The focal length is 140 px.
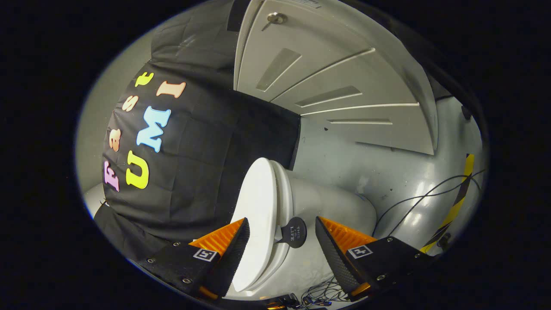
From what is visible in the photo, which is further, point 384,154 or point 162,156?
point 162,156

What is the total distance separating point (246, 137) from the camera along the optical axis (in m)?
1.11

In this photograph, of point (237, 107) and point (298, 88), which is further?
point (237, 107)

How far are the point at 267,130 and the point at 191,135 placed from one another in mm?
635

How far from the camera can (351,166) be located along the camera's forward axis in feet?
2.09

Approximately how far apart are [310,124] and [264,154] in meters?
0.47

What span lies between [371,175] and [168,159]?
50.62 inches

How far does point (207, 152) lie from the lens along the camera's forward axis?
97.2 centimetres

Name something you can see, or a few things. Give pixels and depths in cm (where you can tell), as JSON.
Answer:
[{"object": "white panelled door", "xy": [327, 78]}, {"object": "pale grey toilet bowl", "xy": [335, 206]}, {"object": "grey floor", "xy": [344, 150], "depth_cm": 69.3}, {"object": "black cloth wall", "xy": [206, 163], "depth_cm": 96.7}, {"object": "glossy white oval toilet lid", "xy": [257, 215]}]

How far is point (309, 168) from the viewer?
0.93 meters

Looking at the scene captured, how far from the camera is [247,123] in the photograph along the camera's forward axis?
110.9cm

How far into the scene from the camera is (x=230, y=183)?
104.6 cm

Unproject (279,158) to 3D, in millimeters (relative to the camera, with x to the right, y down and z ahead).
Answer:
(-12, -20, 1239)

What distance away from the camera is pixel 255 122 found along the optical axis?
1.14m

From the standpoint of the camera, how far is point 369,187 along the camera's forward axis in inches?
20.39

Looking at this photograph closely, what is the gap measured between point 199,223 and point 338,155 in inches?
46.06

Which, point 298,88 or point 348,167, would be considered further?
point 348,167

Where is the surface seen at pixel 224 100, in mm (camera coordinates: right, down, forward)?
(-471, -572, 1016)
